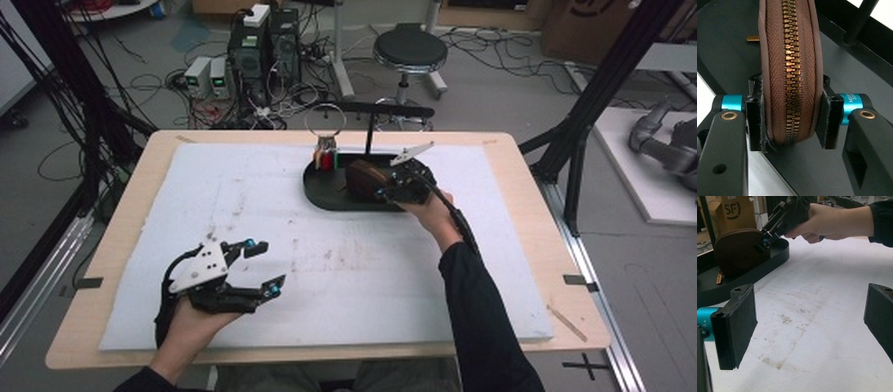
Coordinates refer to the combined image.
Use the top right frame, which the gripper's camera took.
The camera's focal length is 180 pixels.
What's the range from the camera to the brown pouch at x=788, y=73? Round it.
I'd say 9 centimetres.
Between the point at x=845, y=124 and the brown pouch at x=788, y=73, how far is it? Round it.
Best guess: 4 centimetres.
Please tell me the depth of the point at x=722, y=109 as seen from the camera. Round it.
Looks like 8 centimetres.
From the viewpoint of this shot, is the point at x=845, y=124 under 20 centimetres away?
yes
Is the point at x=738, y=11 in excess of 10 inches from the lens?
no
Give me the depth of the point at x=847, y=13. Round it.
About 19 centimetres from the camera.
